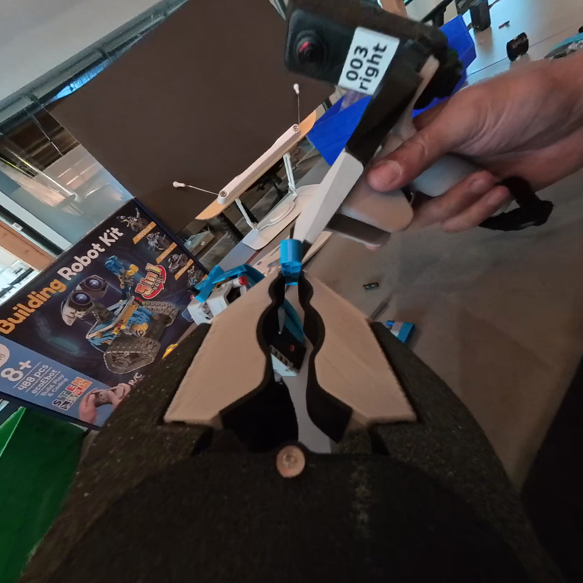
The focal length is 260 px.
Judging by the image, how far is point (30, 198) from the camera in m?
3.033

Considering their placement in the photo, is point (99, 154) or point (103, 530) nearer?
point (103, 530)

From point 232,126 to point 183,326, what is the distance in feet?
1.287

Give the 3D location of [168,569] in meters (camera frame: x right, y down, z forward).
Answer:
(-0.019, 0.042, 0.039)

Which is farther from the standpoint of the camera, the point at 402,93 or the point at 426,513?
the point at 402,93

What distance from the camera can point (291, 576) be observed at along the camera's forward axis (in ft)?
0.124

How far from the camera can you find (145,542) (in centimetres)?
4.1

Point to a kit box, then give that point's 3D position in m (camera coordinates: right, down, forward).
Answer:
[70,320], at (-0.328, 0.043, 0.387)

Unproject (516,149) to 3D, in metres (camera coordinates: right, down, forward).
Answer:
(0.137, -0.086, 0.156)

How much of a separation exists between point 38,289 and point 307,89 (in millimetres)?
570

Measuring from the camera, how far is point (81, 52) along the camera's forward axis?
2.819 metres

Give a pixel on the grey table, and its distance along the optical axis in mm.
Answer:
(485, 303), 192 mm

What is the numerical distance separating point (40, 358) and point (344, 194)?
47.2cm

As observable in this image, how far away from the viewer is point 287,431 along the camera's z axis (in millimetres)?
212

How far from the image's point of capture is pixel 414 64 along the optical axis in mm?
138

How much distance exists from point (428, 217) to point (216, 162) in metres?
0.432

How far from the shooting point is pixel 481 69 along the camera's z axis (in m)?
0.514

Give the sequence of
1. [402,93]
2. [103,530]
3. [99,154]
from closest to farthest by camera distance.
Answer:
1. [103,530]
2. [402,93]
3. [99,154]

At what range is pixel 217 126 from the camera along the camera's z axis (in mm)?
488
